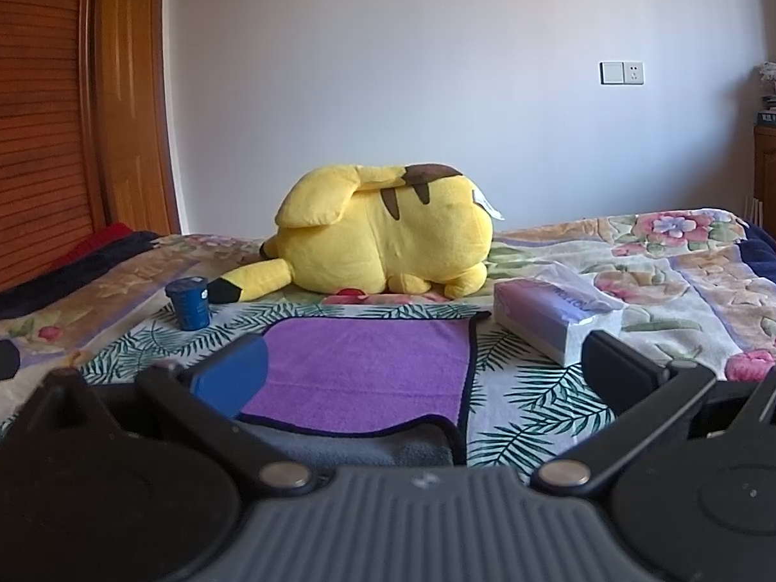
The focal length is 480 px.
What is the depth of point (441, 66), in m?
1.748
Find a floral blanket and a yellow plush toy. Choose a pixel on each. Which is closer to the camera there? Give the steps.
Floral blanket: at (690, 294), depth ≈ 68.8 cm
Yellow plush toy: at (416, 227), depth ≈ 80.2 cm
Depths: 68.8 < 80.2
Closer: floral blanket
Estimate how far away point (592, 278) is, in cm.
79.4
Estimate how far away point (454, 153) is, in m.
1.820
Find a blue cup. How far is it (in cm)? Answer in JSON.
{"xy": [187, 294], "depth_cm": 62.4}
